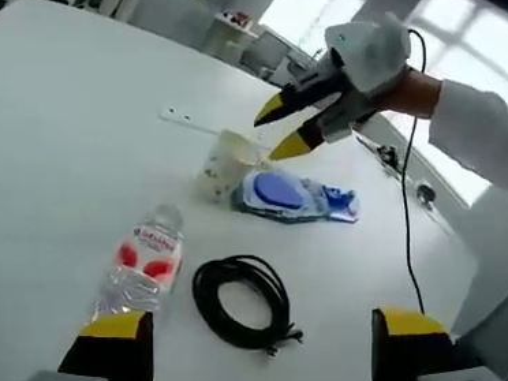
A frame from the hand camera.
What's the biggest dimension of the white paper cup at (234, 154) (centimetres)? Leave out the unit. 9.8
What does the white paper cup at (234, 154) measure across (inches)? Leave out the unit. 2.1
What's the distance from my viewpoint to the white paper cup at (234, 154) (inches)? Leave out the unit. 13.7
